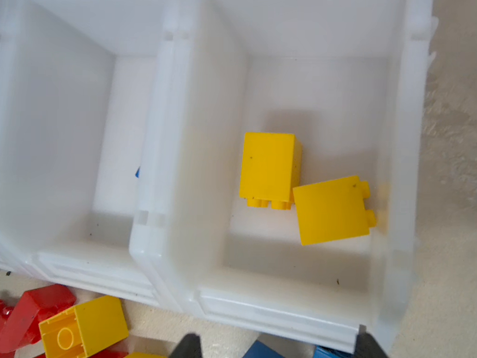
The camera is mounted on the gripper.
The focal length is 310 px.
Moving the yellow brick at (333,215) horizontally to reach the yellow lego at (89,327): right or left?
Left.
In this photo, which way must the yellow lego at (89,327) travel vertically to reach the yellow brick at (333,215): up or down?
Up.
